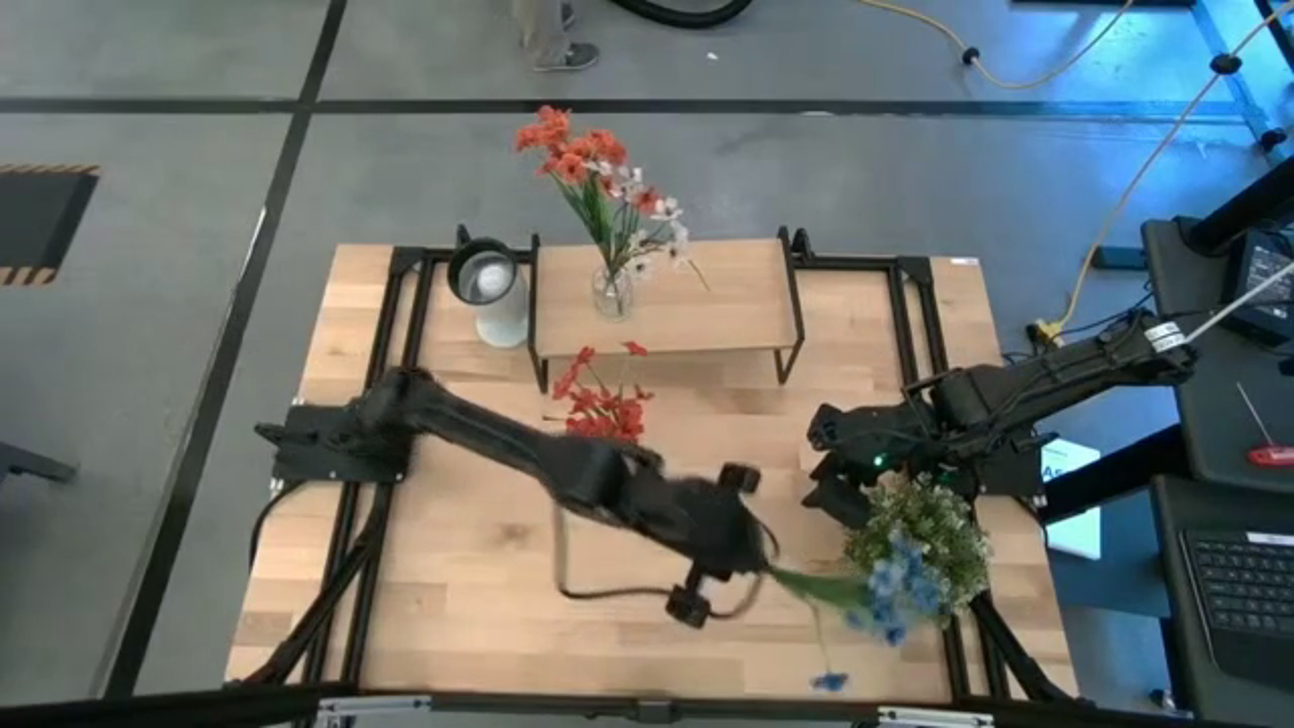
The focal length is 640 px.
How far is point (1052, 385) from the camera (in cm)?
69.4
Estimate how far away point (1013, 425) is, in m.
0.86
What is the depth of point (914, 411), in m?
0.72
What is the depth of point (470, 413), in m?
0.64
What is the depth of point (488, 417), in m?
0.64
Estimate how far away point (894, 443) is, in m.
0.70
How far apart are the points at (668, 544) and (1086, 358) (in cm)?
49.4
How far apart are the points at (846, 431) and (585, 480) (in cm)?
30.8
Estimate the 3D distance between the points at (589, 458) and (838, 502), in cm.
32.0
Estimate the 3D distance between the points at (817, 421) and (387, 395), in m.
0.51
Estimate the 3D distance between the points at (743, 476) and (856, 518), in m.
0.16
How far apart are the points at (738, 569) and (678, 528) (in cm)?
9.6
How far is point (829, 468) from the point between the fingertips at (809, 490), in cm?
4.2
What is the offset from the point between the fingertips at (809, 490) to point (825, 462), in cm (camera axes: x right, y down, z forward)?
2.2, -4.0, -0.2
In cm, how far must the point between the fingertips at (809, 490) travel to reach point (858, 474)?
10.2
